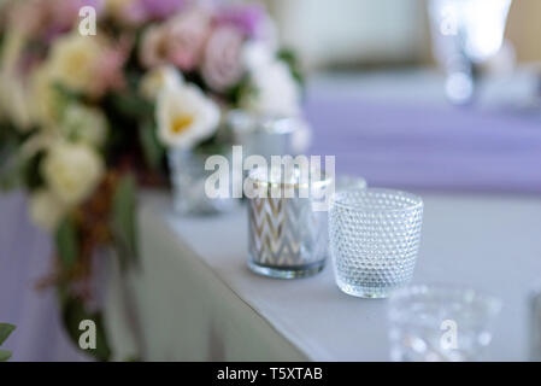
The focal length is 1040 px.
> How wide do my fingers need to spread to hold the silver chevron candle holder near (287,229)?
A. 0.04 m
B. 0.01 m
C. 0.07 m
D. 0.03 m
C.
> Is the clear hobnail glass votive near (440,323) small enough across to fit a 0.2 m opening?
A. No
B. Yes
B.
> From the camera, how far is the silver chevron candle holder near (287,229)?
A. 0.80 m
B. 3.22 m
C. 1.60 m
A.
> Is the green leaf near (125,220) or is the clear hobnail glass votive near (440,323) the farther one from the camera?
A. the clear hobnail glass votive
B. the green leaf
B.
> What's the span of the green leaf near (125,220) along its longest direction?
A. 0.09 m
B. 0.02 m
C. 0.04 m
A.
